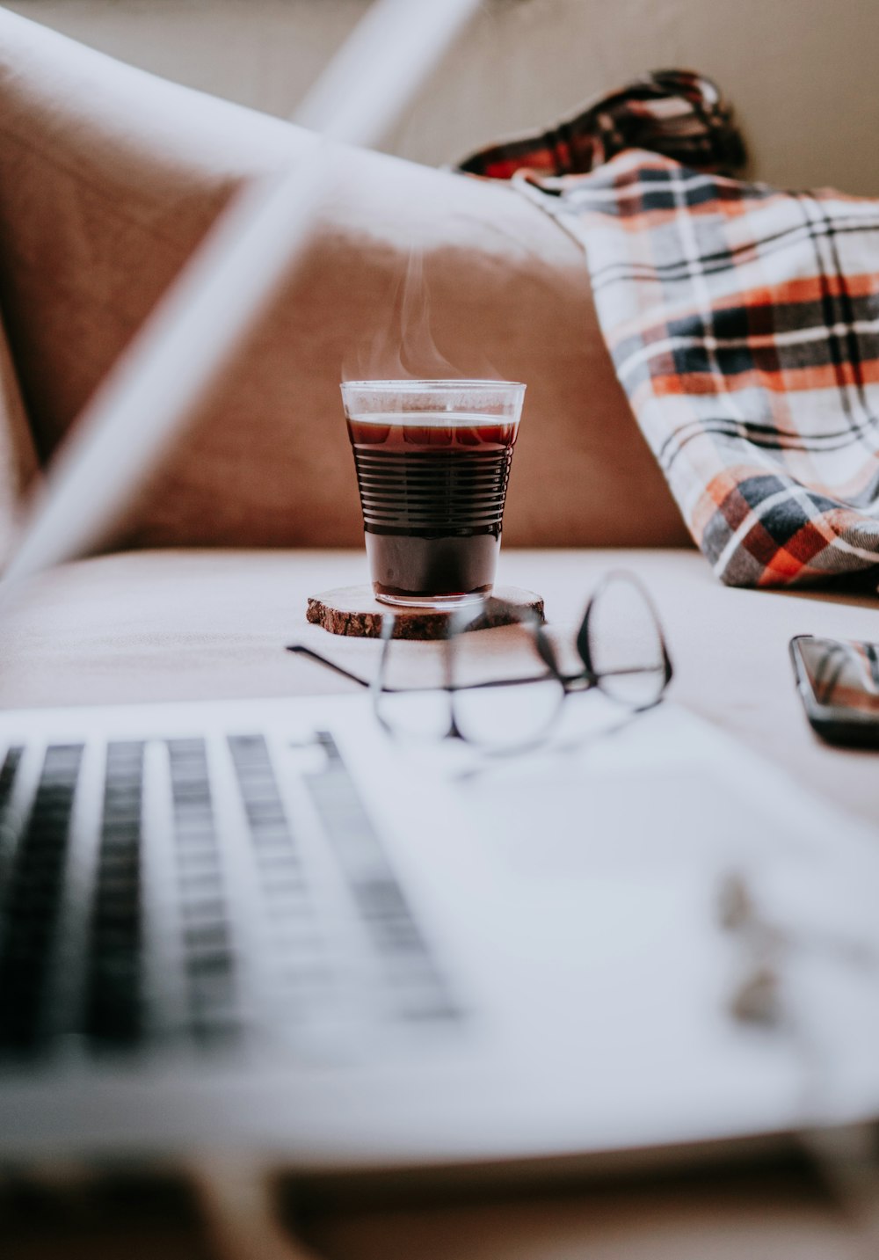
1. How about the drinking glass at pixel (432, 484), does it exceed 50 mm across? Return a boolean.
true
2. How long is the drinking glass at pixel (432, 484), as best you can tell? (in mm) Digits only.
100
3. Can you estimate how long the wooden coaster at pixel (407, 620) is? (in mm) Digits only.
104
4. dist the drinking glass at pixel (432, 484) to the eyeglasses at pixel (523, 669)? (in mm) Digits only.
98
